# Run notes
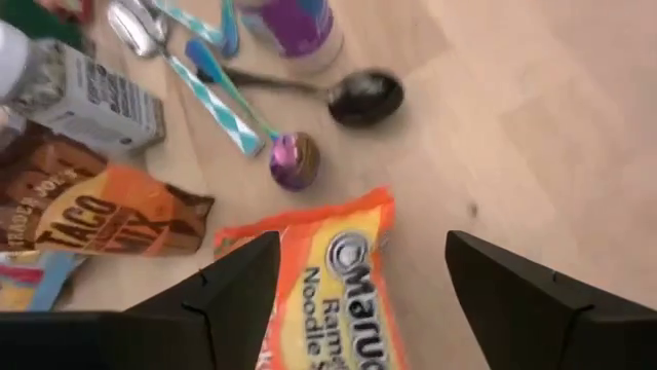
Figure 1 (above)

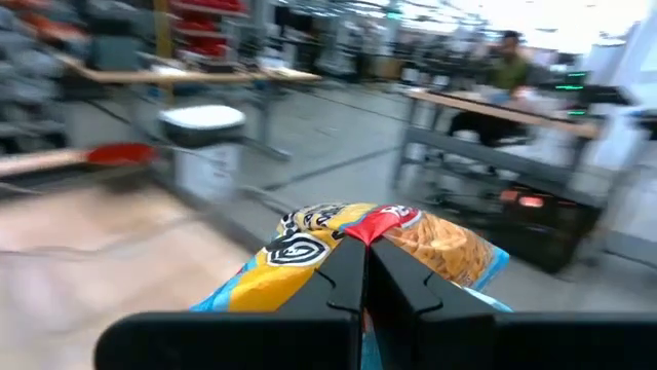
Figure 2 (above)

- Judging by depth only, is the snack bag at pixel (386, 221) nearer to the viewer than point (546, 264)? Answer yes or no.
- Yes.
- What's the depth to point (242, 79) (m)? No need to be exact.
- 2.56 m.
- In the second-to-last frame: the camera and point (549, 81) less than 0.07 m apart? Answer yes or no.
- No.
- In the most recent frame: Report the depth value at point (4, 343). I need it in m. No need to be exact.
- 0.31 m.
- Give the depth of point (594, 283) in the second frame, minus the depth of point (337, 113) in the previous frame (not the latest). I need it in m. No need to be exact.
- 1.80 m.
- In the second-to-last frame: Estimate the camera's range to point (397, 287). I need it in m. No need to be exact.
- 0.18 m.
